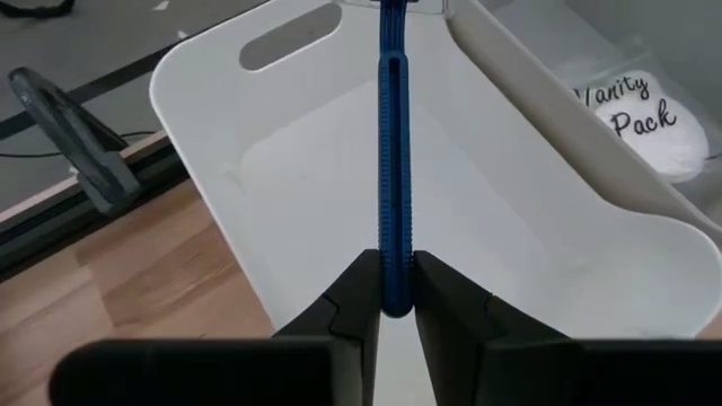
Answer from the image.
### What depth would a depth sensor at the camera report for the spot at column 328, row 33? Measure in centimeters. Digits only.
19

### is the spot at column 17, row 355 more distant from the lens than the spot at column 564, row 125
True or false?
True.

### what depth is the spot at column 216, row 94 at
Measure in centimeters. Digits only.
17

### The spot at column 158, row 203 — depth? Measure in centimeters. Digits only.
21

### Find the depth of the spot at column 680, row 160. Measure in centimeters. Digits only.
19

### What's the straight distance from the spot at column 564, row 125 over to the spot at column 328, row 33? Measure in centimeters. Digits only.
12

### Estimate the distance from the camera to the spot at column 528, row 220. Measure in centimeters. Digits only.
20

